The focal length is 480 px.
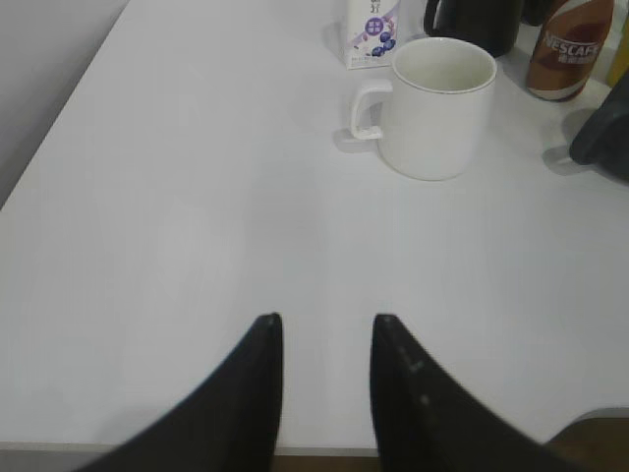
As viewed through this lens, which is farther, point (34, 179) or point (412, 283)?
point (34, 179)

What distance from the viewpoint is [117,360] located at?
30.2 cm

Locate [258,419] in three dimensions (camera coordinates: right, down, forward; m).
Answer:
(-0.010, 0.035, 0.085)

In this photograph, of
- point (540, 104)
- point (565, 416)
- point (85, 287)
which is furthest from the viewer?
point (540, 104)

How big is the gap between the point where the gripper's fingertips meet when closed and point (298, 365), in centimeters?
18.6

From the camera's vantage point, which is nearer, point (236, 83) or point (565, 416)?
point (565, 416)

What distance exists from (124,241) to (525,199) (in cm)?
31.5

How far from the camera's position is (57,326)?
31.9 cm

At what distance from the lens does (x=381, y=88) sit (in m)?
0.390

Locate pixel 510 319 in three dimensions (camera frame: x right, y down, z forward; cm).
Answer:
(12.7, 6.5, 31.6)

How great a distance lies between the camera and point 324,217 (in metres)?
0.379

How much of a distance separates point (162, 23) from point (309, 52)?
0.196 metres

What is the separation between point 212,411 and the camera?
7.6 cm

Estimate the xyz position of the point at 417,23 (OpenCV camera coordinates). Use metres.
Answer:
(0.125, -0.240, 0.595)

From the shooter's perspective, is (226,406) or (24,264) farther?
(24,264)

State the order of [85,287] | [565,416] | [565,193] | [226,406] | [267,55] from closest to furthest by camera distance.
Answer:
[226,406], [565,416], [85,287], [565,193], [267,55]

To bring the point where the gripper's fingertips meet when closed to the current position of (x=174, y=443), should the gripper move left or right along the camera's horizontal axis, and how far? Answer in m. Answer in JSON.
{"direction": "left", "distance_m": 0.022}

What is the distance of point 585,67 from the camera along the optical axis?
0.451m

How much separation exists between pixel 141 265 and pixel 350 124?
207 millimetres

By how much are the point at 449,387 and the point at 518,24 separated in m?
0.534

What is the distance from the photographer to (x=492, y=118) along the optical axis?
46.3 centimetres

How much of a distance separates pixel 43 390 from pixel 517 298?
0.304 metres

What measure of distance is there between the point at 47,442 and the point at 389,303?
217 mm

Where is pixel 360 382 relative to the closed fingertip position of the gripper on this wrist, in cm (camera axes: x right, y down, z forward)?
(2.5, 6.2, 17.0)

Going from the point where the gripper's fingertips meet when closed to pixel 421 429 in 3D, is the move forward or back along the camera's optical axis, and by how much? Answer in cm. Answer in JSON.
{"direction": "back", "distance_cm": 4.9}

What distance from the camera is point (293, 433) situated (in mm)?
271

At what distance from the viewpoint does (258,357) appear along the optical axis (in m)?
0.093
